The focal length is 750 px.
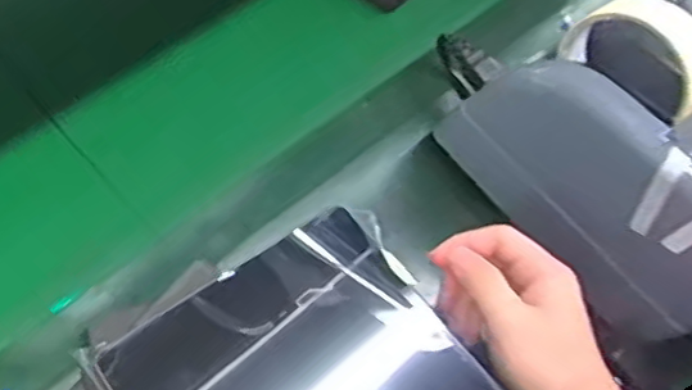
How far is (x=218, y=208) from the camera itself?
0.542m

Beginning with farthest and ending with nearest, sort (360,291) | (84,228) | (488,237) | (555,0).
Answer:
(555,0) > (84,228) > (488,237) > (360,291)

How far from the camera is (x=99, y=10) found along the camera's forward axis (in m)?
0.643

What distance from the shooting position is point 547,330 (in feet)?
1.454

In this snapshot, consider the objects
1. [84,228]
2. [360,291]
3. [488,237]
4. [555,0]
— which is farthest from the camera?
[555,0]

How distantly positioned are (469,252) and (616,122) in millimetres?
108

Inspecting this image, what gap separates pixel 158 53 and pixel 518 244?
0.353m

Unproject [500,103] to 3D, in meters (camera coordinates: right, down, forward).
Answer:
(0.095, -0.059, 0.518)

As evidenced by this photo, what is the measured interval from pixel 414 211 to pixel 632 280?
0.466ft

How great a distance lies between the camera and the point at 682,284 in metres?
0.493

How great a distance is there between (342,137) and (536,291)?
0.706 ft

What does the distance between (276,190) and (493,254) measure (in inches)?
6.63

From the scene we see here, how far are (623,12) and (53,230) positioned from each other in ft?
1.505

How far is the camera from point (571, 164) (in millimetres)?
506

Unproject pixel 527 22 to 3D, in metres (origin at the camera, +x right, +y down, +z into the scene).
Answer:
(0.150, -0.150, 0.700)

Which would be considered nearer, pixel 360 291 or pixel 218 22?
pixel 360 291

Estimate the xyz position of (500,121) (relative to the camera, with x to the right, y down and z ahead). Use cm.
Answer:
(9.6, -4.8, 52.5)

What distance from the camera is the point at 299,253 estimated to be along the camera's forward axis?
41.4 centimetres

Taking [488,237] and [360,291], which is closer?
[360,291]

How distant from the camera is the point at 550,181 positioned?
0.525m

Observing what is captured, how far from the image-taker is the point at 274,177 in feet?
1.877

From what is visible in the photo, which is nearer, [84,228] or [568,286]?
[568,286]

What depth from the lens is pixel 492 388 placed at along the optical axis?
0.418 metres
